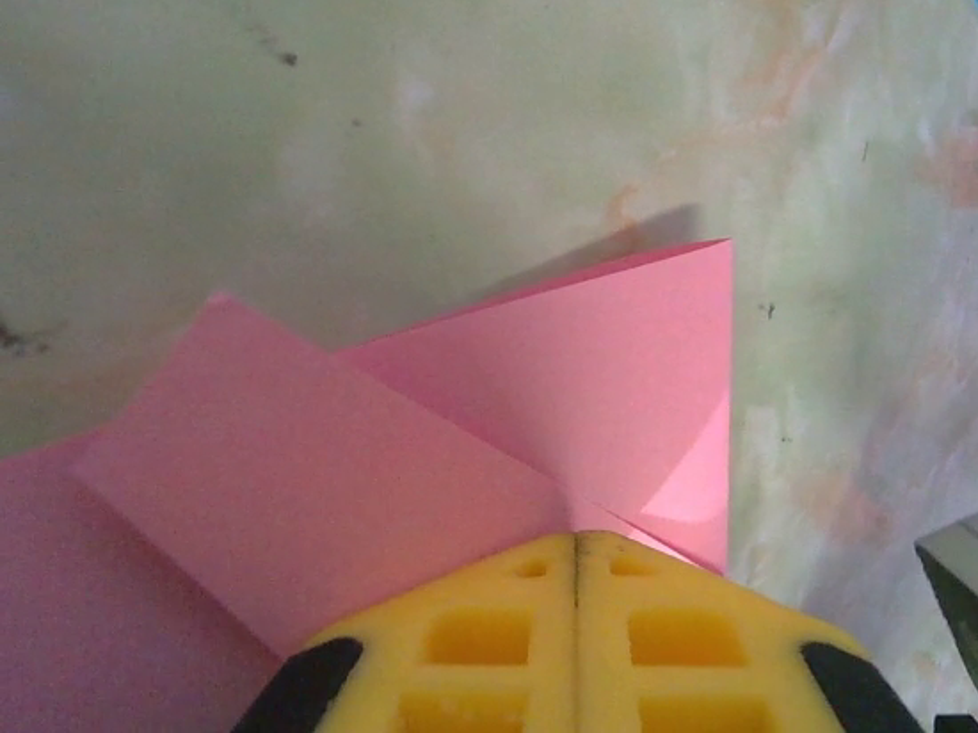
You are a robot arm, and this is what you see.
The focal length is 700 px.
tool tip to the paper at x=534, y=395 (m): 0.021
